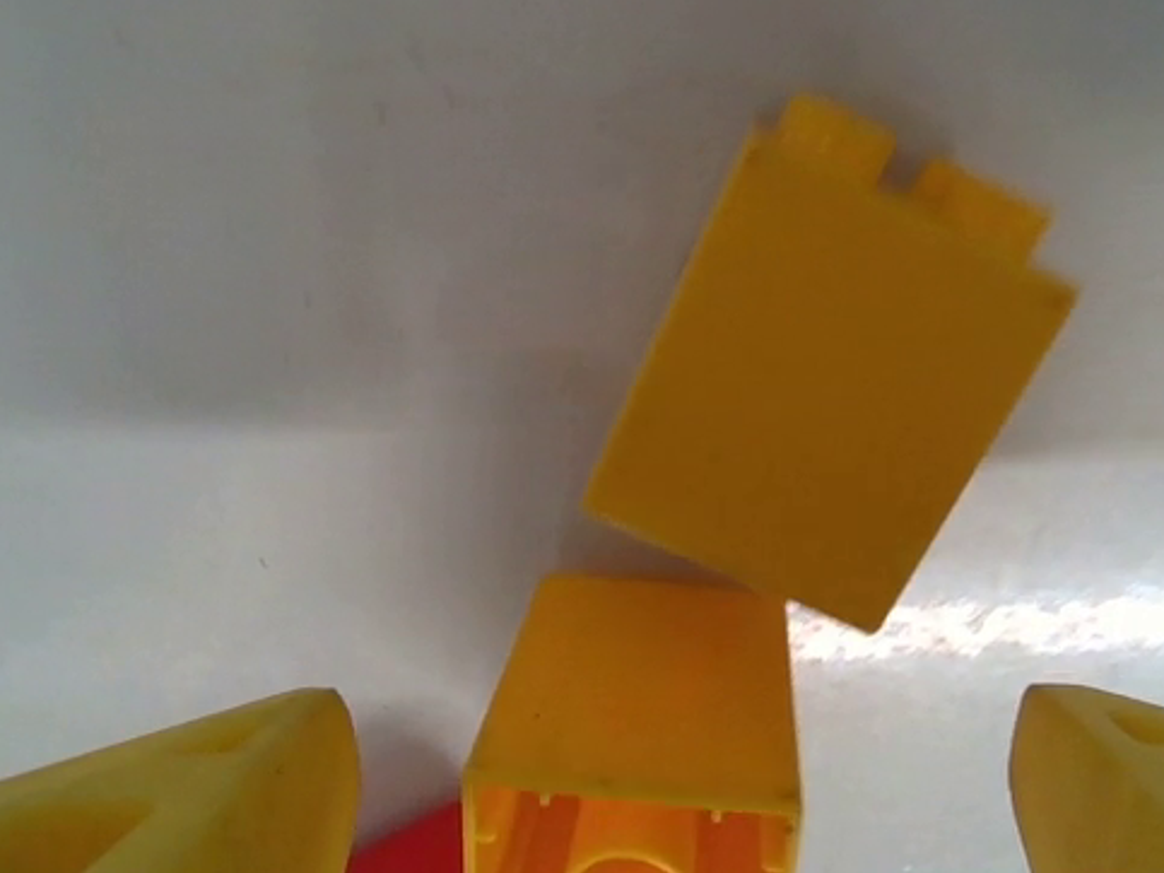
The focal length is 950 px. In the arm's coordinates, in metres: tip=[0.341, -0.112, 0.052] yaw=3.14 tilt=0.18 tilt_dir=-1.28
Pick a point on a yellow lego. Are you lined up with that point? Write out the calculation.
Yellow lego: pixel (632, 705)
Spot straight below the gripper: (682, 737)
Error right in the image ~ -0.006 m
Error up in the image ~ 0.001 m
Image right, in the arm's axes = (cos(yaw), sin(yaw)) = (cos(3.14), sin(3.14)) = (-1.000, 0.002)
Image up, in the arm's axes = (-sin(yaw), cos(yaw)) = (-0.002, -1.000)
Move = error right * image right + error up * image up = -0.006 * (-1.000, 0.002) + 0.001 * (-0.002, -1.000) = (0.006, -0.001) m
Goal = tip + move = (0.341, -0.112) + (0.006, -0.001) = (0.347, -0.113) m
Distance to move = sqrt(0.006**2 + (-0.001)**2) = 0.006 m
Lined up (within 0.02 m)? 0.006 < 0.02, so yes
